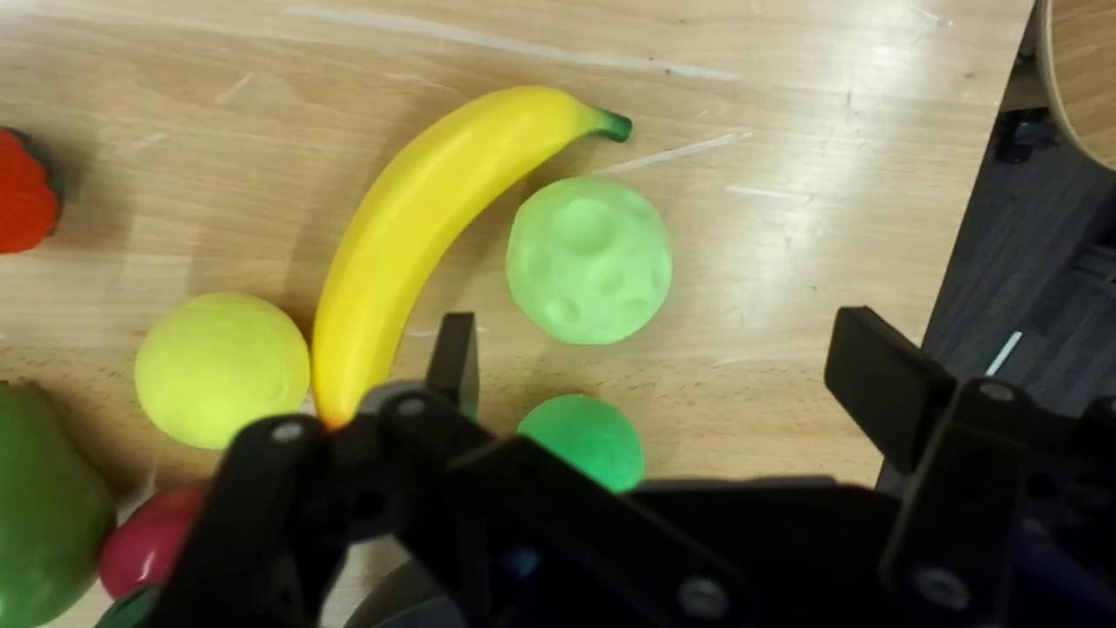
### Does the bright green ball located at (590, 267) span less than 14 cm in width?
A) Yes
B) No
A) Yes

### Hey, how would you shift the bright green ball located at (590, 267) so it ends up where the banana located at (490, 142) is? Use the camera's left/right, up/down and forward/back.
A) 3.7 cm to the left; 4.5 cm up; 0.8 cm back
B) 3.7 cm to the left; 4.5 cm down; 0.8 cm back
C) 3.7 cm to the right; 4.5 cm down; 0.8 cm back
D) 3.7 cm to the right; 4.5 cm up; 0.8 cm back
A) 3.7 cm to the left; 4.5 cm up; 0.8 cm back

